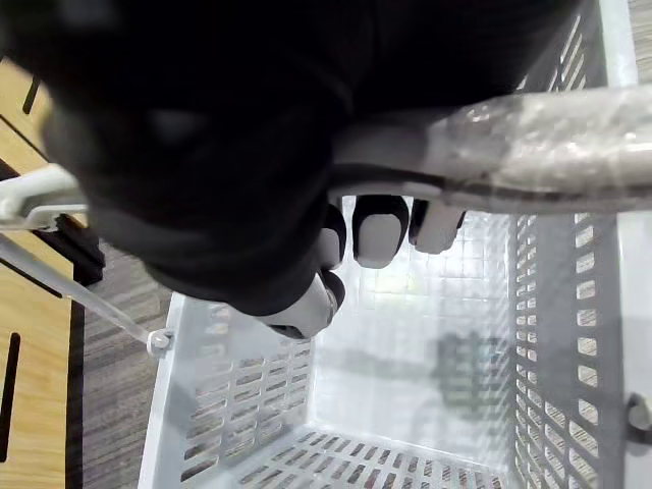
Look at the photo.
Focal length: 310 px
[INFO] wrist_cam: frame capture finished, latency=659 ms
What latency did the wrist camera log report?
659 ms
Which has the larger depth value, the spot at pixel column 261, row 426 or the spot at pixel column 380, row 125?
The spot at pixel column 261, row 426
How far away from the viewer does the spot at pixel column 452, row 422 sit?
308 mm
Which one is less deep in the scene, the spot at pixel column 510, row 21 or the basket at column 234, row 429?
The spot at pixel column 510, row 21
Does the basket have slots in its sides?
Yes, many slots.
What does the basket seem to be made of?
Plastic
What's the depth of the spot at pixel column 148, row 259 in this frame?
61 mm
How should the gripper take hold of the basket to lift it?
Grip it firmly by the rim or handle and keep it level while lifting.
